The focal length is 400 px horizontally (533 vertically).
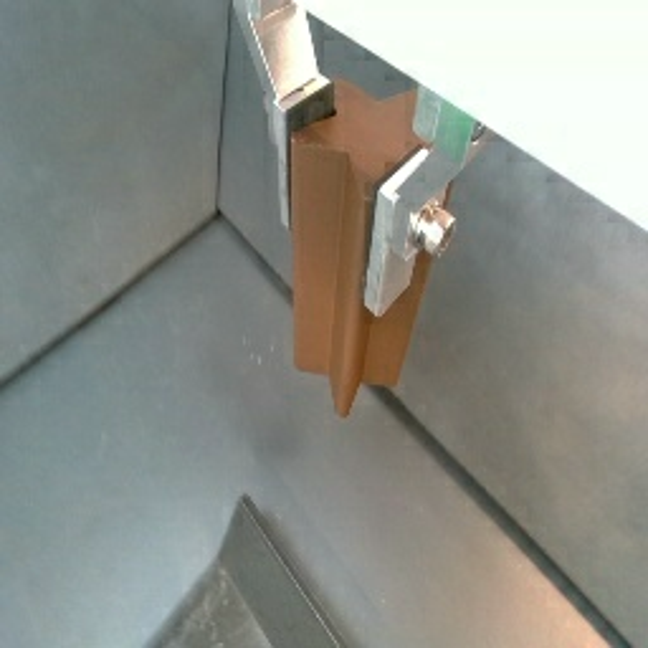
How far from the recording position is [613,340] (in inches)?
9.05

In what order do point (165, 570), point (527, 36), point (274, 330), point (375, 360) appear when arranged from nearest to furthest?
point (527, 36) < point (375, 360) < point (165, 570) < point (274, 330)

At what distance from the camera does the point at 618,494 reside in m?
0.227

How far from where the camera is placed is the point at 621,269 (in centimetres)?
22.9

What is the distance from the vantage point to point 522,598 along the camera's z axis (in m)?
0.245

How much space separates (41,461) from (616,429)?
0.389 metres

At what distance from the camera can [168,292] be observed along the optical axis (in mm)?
366

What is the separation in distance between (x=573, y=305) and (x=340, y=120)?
0.185 m

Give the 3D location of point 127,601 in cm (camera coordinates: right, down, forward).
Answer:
(-12.1, 13.2, 25.1)

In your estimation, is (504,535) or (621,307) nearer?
(621,307)

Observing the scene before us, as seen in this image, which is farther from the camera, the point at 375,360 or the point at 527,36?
the point at 375,360

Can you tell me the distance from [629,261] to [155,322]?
0.347 m

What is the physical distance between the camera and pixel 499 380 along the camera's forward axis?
0.261 metres

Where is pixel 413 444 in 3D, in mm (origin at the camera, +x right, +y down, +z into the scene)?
(72, 65, 294)

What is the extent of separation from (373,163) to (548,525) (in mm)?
217

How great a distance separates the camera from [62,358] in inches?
13.28

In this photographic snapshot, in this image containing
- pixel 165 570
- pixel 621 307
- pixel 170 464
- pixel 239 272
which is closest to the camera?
pixel 621 307

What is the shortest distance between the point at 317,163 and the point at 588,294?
19.6cm

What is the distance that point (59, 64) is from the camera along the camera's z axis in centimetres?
32.8

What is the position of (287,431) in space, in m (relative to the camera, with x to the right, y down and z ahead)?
(-0.022, 0.060, 0.301)

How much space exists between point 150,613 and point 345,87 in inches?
10.00

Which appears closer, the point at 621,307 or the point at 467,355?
the point at 621,307

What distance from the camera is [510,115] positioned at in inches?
2.67
